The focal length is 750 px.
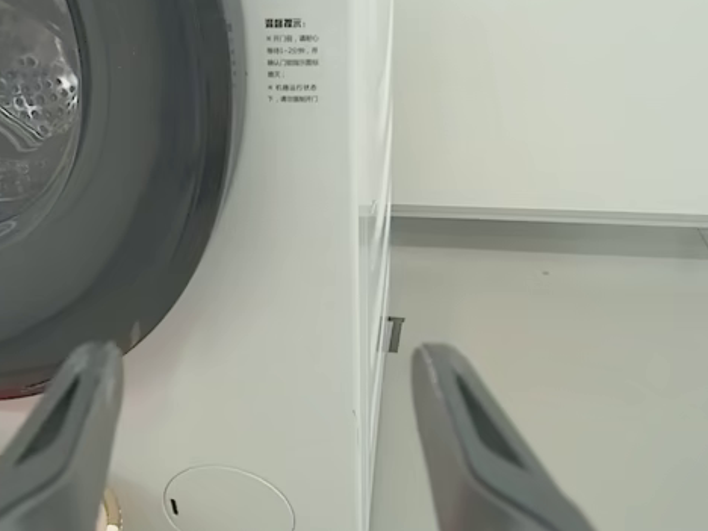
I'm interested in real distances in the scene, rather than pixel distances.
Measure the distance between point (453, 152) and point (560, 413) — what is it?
1.247ft

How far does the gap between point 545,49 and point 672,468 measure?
18.93 inches

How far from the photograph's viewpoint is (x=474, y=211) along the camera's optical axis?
105.6 cm

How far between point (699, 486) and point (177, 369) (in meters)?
0.486

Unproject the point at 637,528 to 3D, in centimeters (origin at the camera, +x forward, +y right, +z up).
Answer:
(65.3, 22.9, -21.7)

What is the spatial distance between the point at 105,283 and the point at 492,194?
28.36 inches

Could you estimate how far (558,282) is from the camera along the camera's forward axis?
39.60 inches

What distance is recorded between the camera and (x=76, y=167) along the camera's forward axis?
0.382 m

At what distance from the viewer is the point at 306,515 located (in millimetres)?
532

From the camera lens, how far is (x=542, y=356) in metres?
0.866

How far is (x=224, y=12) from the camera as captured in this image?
328 mm

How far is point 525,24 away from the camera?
90.6 centimetres

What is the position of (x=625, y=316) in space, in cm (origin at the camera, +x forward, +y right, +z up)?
(93.6, 31.0, -6.0)

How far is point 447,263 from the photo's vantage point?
1.052m

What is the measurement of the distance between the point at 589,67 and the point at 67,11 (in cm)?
69.5

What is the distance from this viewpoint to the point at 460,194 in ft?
3.420

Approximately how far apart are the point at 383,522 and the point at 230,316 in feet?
0.946

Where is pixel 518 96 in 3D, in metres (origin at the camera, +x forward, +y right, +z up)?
(0.955, 0.191, 0.205)
